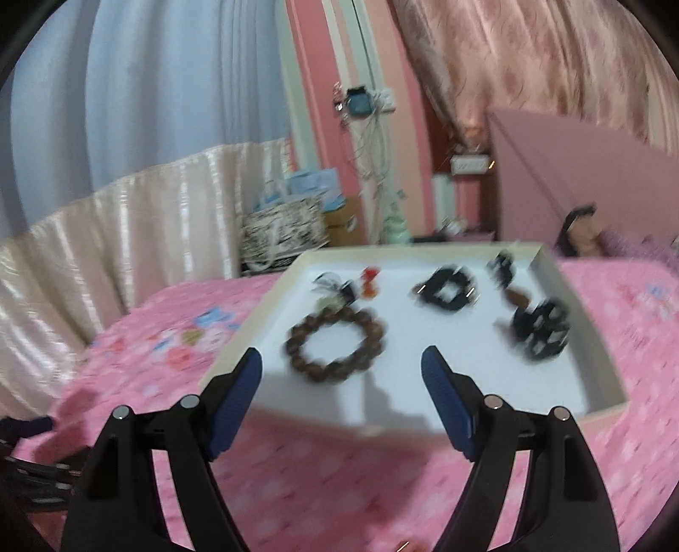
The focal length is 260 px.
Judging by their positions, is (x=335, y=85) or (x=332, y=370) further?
(x=335, y=85)

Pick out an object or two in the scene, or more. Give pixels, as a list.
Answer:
- white tray (594, 361)
- brown bead bracelet (335, 344)

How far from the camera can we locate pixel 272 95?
32.30 inches

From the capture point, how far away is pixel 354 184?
1005 mm

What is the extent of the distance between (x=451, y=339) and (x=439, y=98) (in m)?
0.89

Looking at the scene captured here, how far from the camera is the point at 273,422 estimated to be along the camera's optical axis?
179 millimetres

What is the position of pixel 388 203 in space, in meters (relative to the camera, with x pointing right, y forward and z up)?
(0.195, 1.006, 0.300)

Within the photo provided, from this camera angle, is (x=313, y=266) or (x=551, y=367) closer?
(x=551, y=367)

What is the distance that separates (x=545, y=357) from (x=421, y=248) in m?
0.20

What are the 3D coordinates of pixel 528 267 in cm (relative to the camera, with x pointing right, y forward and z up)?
(24.6, 27.6, 1.5)

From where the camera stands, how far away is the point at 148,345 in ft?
0.88

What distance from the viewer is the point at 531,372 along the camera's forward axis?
164 millimetres

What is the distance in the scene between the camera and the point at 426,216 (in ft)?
3.30

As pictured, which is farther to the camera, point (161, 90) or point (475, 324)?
point (161, 90)

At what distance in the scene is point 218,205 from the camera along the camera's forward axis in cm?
51.8

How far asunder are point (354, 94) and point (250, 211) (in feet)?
1.90

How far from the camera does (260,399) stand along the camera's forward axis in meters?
0.20

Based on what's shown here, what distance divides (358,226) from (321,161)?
0.31 m
